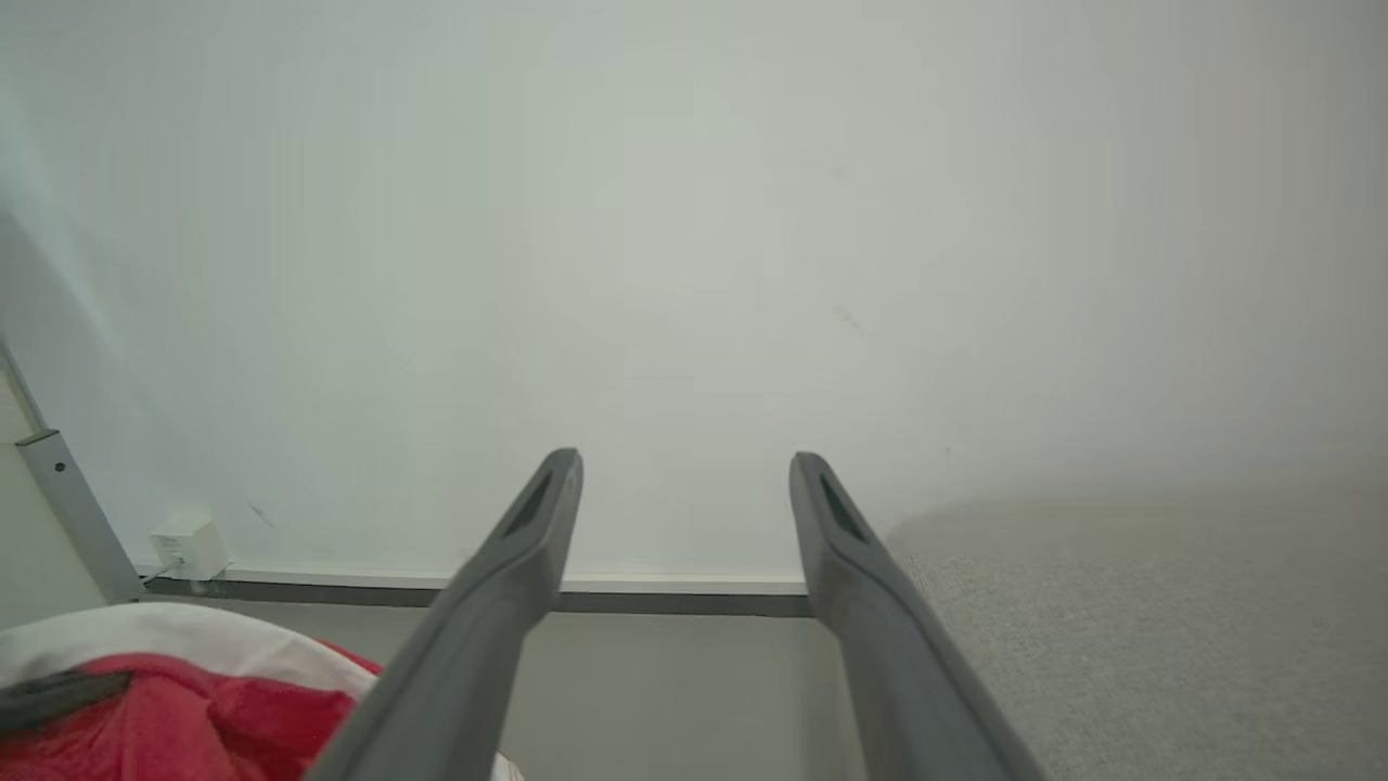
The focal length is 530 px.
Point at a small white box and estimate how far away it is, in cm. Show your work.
Pixel: (184, 547)
Edge pixels: (177, 515), (201, 580)
Size in pixels = sqrt((201 - 177)^2 + (580 - 515)^2) = 69 px
Actual size ≈ 11.5 cm
Depth = focal length * actual size / size in pixels = 530 * 11.5 / 69 = 88.3 cm
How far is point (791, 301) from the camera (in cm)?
60.1
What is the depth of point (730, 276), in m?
0.598
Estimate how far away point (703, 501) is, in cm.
72.5
